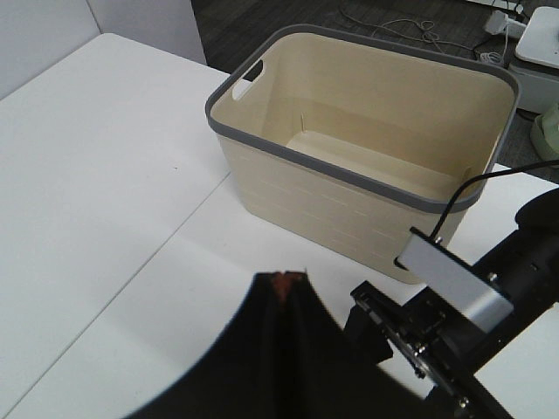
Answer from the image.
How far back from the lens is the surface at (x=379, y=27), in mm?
2293 mm.
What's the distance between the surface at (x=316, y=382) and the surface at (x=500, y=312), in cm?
About 30.3 cm, straight-line.
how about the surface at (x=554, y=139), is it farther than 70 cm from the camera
Yes.
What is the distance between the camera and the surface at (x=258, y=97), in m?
Its depth is about 0.669 m.
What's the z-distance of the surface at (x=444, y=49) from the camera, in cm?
It's roughly 211.9 cm from the lens.
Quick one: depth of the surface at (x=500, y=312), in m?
0.320 m or so.
